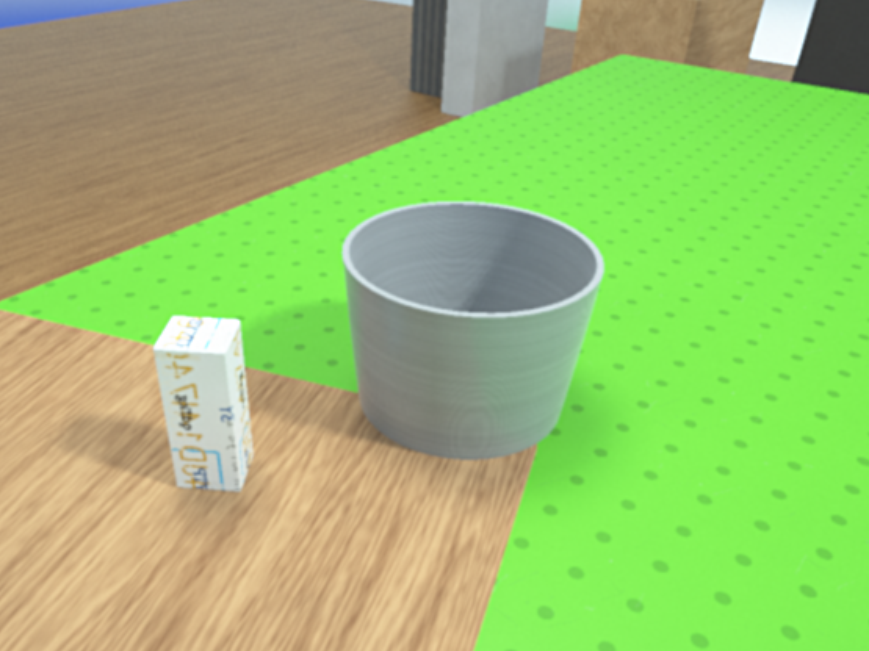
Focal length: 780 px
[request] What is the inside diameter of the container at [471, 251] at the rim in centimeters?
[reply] roughly 11.6 cm
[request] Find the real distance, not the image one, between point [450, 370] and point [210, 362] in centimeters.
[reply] roughly 10.1 cm
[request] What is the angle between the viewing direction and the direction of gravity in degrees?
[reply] roughly 59 degrees
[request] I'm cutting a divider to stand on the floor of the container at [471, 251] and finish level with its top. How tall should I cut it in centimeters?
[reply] roughly 7.8 cm
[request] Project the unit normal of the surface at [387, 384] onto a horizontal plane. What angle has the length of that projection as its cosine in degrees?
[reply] roughly 6 degrees
